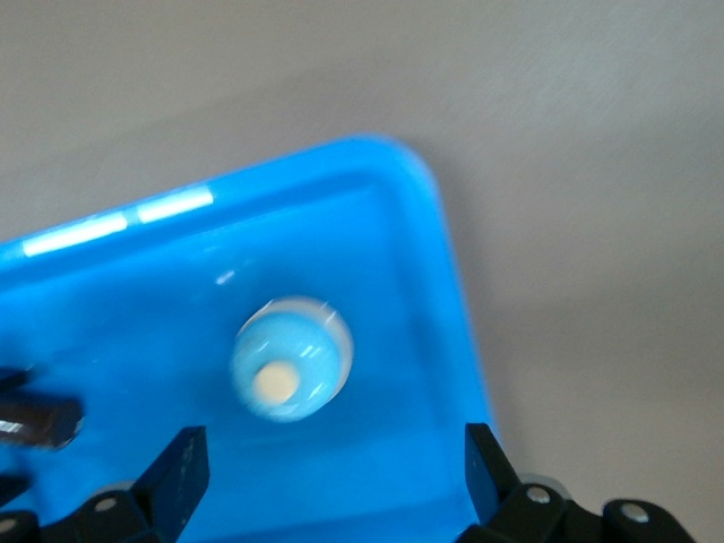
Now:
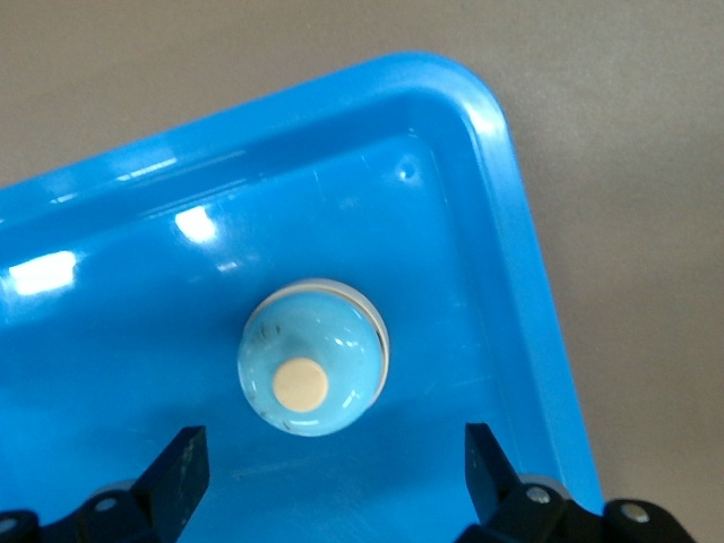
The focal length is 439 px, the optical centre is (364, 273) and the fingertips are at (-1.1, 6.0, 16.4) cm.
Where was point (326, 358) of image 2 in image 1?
[299, 361]
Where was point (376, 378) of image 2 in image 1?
[340, 370]
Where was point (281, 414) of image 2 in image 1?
[262, 404]
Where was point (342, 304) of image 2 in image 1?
[311, 321]
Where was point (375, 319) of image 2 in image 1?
[340, 325]
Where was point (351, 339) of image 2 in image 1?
[319, 346]
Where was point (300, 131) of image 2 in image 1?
[282, 191]
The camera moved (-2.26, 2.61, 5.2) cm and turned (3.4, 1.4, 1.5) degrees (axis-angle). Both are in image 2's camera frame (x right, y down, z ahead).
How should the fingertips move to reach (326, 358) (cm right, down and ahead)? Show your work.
Match in image 1: (299, 361)
Lens distortion: small
With the camera's turn undone = (299, 361) rotated by (-3.4, -1.4, -1.5) degrees = (290, 391)
Disparity in x = 290 - 326 = -36 px
Pixels from centre = 290 - 364 = -74 px
Depth = (focal length * move right - pixels from centre * move ahead) / disparity = (439 * (-2.26) - (-74) * 5.2) / (-36) = (-992.14 - (-384.8)) / (-36) = -607.34 / (-36) = 16.9 cm
Right of the camera = (x - centre x) * depth / focal length = (326 - 364) * 16.9 / 439 = -1.5 cm
Down from the camera = (y - centre y) * depth / focal length = (358 - 273) * 16.9 / 439 = 3.3 cm
From the fingertips = (right, down, depth) - fingertips = (-1.5, 3.3, 16.9) - (-1.1, 6.0, 16.4) = (-0.4, -2.7, 0.5) cm
Between the fingers? no
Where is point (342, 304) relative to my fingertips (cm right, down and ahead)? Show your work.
Match in image 1: (311, 321)
Lens distortion: small
With the camera's turn undone = (311, 321) rotated by (-3.4, -1.4, -1.5) degrees = (301, 349)
Disparity in y = 349 - 304 = 45 px
Pixels from centre = 349 - 273 = 76 px
Depth = (focal length * move down - pixels from centre * move ahead) / disparity = (439 * 2.61 - 76 * 5.2) / 45 = (1145.79 - 395.2) / 45 = 750.59 / 45 = 16.7 cm
Right of the camera = (x - centre x) * depth / focal length = (342 - 364) * 16.7 / 439 = -0.8 cm
Down from the camera = (y - centre y) * depth / focal length = (304 - 273) * 16.7 / 439 = 1.2 cm
From the fingertips = (right, down, depth) - fingertips = (-0.8, 1.2, 16.7) - (-1.1, 6.0, 16.4) = (0.3, -4.8, 0.3) cm
Between the fingers? no
